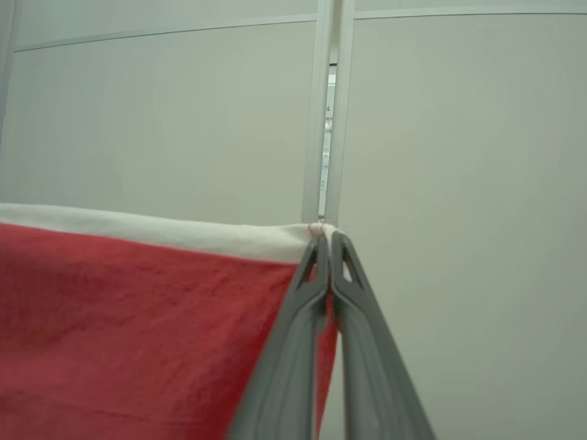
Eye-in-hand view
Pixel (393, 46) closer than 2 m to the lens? Yes.
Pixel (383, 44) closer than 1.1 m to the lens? Yes.
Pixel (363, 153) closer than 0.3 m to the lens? No.
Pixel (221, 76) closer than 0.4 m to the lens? No.
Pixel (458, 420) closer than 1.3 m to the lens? Yes.
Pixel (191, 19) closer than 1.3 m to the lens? Yes.
